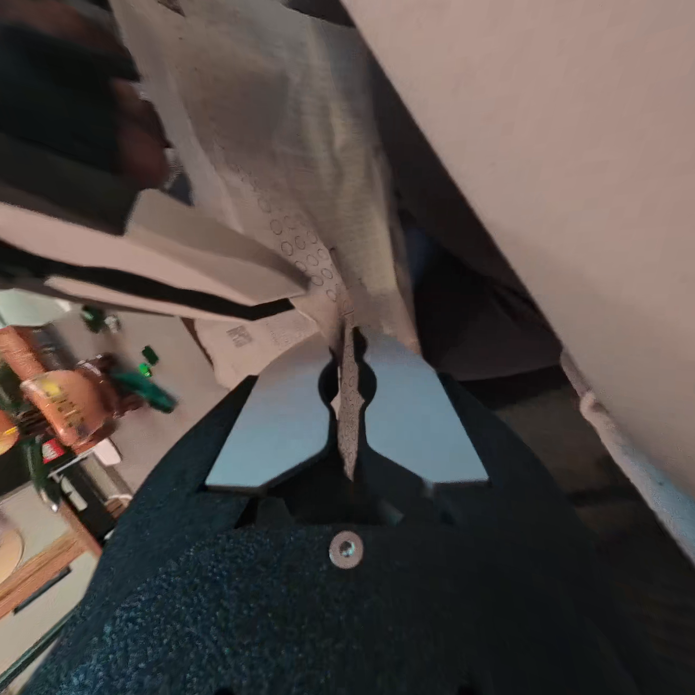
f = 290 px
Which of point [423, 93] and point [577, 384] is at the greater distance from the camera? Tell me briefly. That's point [577, 384].
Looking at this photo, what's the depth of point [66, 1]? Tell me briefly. Roughly 72 mm.
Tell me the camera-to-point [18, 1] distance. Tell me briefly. It's roughly 66 mm from the lens.
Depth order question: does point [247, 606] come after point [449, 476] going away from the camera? no
